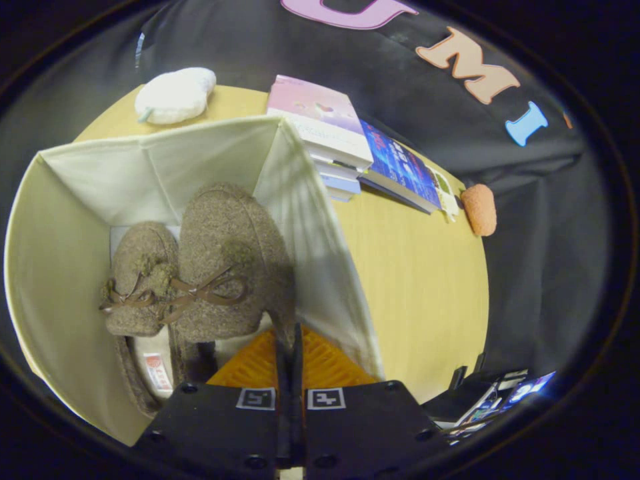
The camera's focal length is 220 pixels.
What's the depth of the spot at (236, 389) in this frame? Tell me briefly. The distance between the lens and the spot at (236, 389) is 59 mm.
What's the depth of the spot at (352, 196) in this frame? Tell me briefly. The distance between the lens and the spot at (352, 196) is 391 mm.
What's the depth of the spot at (317, 341) in this frame? Tell me briefly. The distance between the lens and the spot at (317, 341) is 118 mm.
What's the depth of the spot at (400, 380) in this frame? Tell me briefly. The distance between the lens and the spot at (400, 380) is 285 mm.
What's the depth of the spot at (199, 141) in this frame? Tell me briefly. The distance between the lens and the spot at (199, 141) is 120 mm.
